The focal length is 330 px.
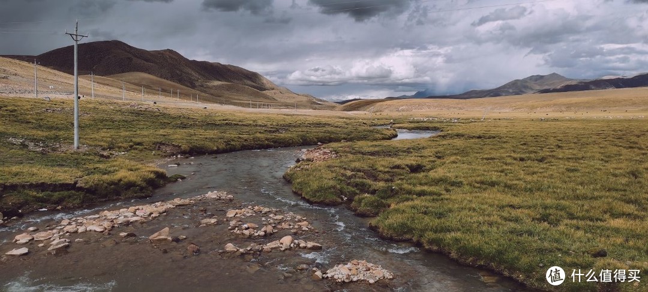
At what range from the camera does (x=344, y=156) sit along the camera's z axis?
32938 millimetres

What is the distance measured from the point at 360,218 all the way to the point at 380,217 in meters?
1.46

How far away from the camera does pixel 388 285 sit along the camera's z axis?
35.9 ft

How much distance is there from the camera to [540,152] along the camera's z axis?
33.4 metres

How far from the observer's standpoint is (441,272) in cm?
1200

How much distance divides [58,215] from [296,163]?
64.8 ft

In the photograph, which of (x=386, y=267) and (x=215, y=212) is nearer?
(x=386, y=267)

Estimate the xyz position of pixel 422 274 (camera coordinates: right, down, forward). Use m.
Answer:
(3.55, 4.61, 11.81)

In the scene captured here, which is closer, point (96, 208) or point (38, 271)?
point (38, 271)

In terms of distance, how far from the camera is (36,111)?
168 feet

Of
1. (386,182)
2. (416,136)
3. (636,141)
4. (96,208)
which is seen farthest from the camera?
(416,136)

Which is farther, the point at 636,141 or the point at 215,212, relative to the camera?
the point at 636,141

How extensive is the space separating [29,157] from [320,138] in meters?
36.9

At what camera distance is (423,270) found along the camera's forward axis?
39.7ft

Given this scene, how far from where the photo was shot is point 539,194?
735 inches

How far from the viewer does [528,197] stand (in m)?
18.0

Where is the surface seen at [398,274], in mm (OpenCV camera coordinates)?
(2657, 4577, 11672)

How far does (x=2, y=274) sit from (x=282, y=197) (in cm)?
1330

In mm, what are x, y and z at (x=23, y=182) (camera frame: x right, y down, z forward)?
(-17477, 2143, 19062)

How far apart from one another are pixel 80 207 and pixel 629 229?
26.4 meters

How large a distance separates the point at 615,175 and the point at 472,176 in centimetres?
978

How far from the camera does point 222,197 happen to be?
20.6 meters

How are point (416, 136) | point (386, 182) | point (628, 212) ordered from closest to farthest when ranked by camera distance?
point (628, 212), point (386, 182), point (416, 136)
